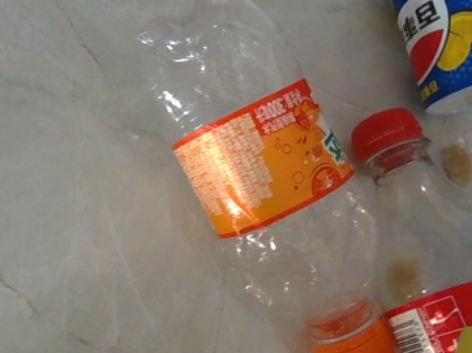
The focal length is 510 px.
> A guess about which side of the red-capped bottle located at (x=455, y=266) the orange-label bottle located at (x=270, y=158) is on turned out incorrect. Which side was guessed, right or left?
right
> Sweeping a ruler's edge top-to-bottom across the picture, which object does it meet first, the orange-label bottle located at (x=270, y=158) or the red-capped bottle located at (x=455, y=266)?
the orange-label bottle
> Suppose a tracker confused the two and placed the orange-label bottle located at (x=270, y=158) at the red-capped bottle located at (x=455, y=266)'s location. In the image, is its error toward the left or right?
right
